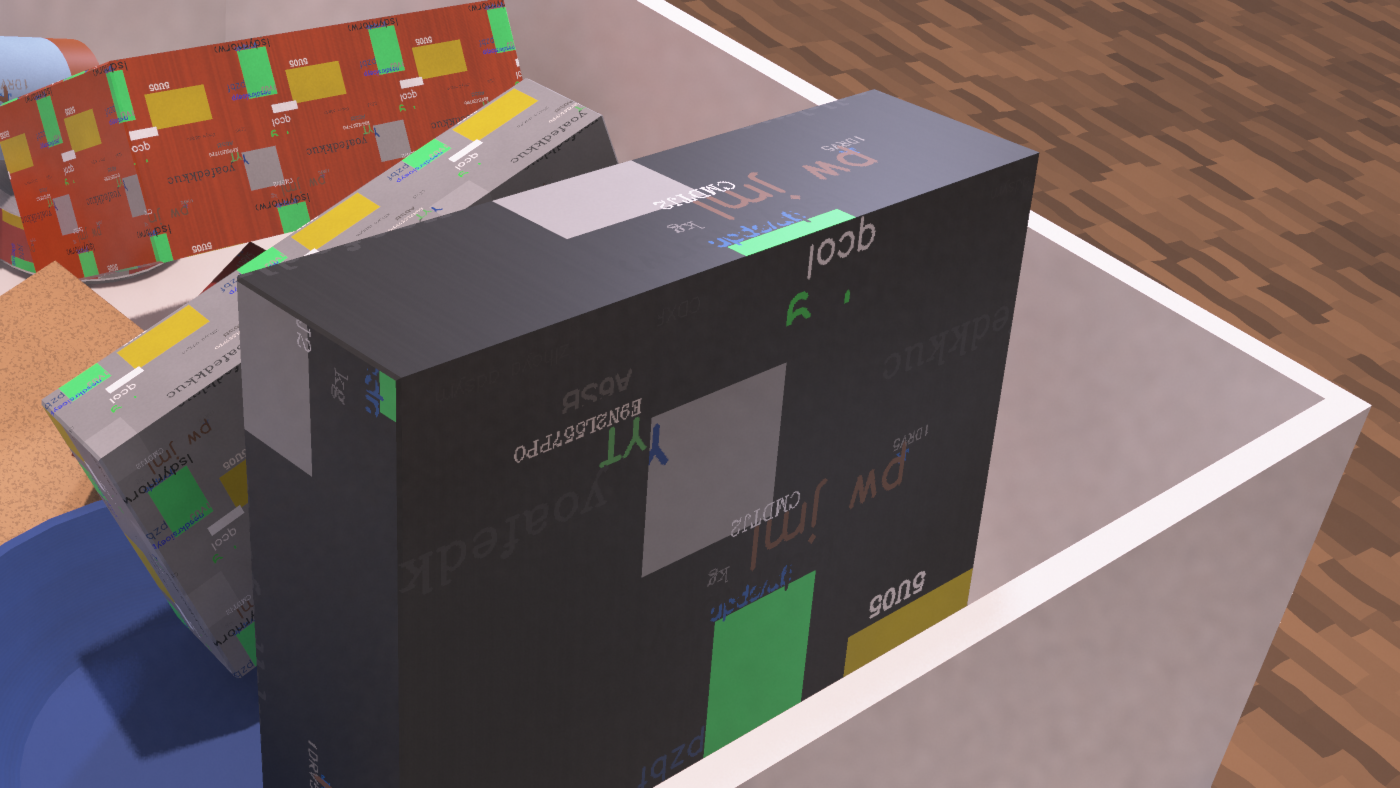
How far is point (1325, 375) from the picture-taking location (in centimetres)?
234.1

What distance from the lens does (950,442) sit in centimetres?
54.3

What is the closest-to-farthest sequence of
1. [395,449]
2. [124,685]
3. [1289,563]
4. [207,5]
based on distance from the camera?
1. [395,449]
2. [124,685]
3. [1289,563]
4. [207,5]

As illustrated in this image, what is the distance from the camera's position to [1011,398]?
2.152 ft

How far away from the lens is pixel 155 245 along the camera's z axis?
639mm

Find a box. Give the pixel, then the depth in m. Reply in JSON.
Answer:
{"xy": [625, 451], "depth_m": 0.443}

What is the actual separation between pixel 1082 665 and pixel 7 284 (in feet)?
1.65

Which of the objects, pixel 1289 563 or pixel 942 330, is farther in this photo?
pixel 1289 563

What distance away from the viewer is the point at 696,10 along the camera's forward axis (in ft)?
9.71

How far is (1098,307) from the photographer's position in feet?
2.03

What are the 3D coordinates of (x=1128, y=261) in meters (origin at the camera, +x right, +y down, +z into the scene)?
(0.551, -0.171, 2.505)

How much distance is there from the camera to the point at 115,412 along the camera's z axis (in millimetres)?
495

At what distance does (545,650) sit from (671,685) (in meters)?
0.05

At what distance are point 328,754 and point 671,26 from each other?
1.165ft

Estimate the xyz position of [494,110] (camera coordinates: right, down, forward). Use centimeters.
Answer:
(-5.9, -8.1, 55.7)

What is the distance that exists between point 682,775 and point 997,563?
30.2cm

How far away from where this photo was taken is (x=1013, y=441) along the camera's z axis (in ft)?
2.17

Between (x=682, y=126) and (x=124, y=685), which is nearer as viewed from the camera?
(x=124, y=685)
